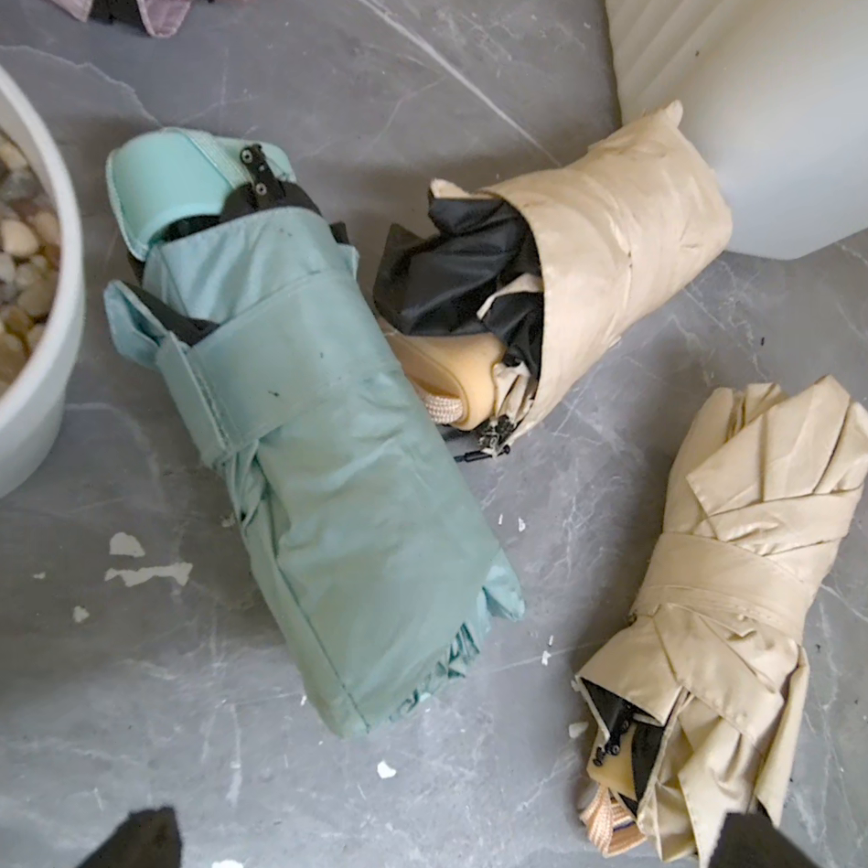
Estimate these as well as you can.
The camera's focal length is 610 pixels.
In order to be centred horizontally, the loose beige umbrella near (609,253) would have to be shifted to the left.
The tied beige umbrella near (742,578) is placed, relative to the teal umbrella near (316,464), to the right in this shot.
The vertical direction in the picture that takes the tied beige umbrella near (742,578) to the loose beige umbrella near (609,253) is up.
The teal umbrella near (316,464) is the target; the vertical direction the loose beige umbrella near (609,253) needs to travel in the image is down.
